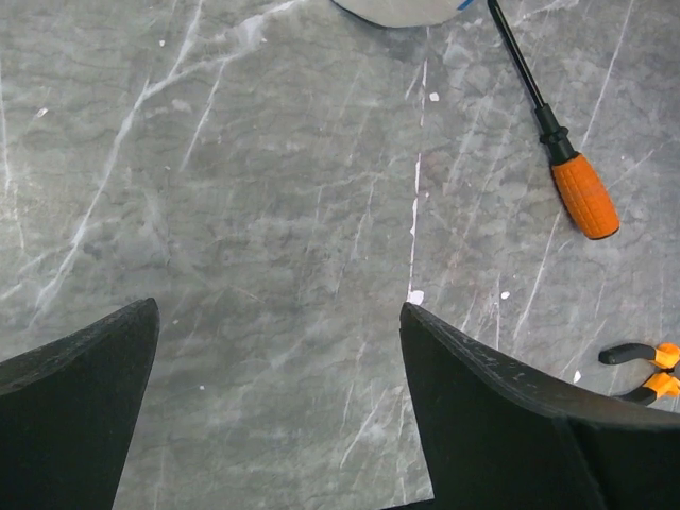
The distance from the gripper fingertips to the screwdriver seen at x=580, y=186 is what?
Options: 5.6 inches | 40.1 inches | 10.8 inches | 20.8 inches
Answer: 10.8 inches
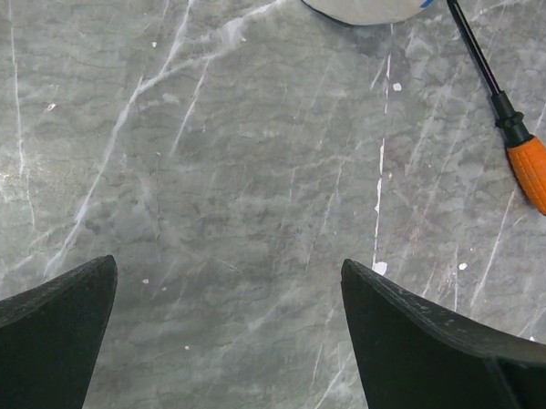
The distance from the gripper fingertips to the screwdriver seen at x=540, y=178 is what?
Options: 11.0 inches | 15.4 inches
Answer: 11.0 inches
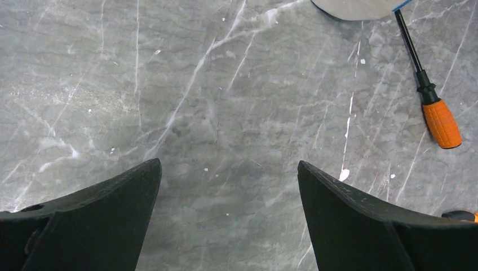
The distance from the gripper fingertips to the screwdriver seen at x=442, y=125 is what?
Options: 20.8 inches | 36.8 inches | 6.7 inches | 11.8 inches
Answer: 11.8 inches
